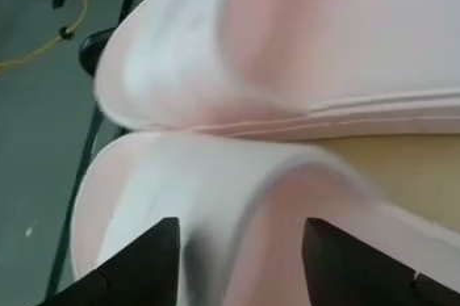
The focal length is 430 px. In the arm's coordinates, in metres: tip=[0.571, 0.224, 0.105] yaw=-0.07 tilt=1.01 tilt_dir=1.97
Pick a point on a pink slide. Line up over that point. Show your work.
Pink slide: pixel (317, 29)
Where the gripper would land: (245, 237)
Gap right in the picture ≈ 0.015 m
Gap up in the picture ≈ 0.102 m
Picture right, in the arm's axes = (cos(yaw), sin(yaw)) = (cos(-0.07), sin(-0.07)) = (0.998, -0.070)
Picture up, in the arm's axes = (-sin(yaw), cos(yaw)) = (0.070, 0.998)
Move = gap right · picture right + gap up · picture up = 0.015 · (0.998, -0.070) + 0.102 · (0.070, 0.998) = (0.022, 0.101) m
Goal = tip + move = (0.571, 0.224) + (0.022, 0.101) = (0.593, 0.325) m
Length of the move = √(0.022² + 0.101²) = 0.103 m
Lined up before the move (within 0.02 m)? 0.103 ≥ 0.02, so no
